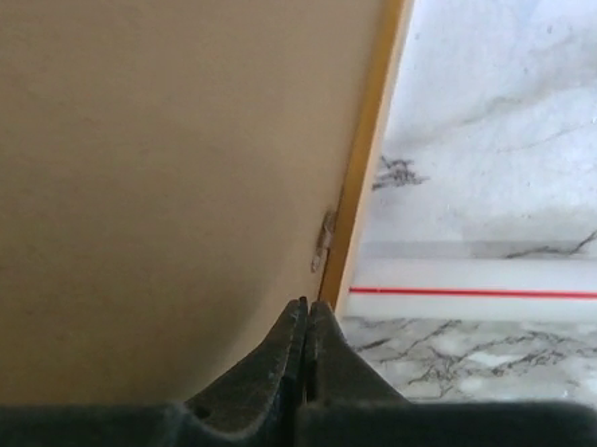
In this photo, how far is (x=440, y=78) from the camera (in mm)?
225

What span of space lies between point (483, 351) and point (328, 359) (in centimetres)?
14.5

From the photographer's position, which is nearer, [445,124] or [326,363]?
[326,363]

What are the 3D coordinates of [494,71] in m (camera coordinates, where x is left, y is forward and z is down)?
(-0.082, 0.217, -0.063)

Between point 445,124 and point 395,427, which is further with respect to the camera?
point 445,124

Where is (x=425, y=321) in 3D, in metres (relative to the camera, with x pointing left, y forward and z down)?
(-0.056, 0.228, 0.043)

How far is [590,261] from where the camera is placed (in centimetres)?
18.4

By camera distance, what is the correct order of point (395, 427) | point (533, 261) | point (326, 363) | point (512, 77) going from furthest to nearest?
1. point (512, 77)
2. point (533, 261)
3. point (326, 363)
4. point (395, 427)

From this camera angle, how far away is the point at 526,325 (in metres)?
0.213

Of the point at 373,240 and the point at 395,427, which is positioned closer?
the point at 395,427

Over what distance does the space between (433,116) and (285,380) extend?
0.167 m

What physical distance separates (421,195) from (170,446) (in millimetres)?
204

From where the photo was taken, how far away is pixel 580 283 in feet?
0.592

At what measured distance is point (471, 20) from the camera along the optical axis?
0.721 ft

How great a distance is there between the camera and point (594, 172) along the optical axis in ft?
0.669

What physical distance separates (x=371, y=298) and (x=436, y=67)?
0.103 metres

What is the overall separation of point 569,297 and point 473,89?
9.5 cm

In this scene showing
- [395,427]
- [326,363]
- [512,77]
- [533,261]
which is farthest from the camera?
[512,77]

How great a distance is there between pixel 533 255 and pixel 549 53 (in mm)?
83

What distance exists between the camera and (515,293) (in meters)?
0.188

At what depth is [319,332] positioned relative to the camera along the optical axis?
0.116 meters

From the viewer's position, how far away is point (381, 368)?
0.236 m

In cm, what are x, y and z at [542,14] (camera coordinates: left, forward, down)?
(-9.9, 21.0, -8.5)
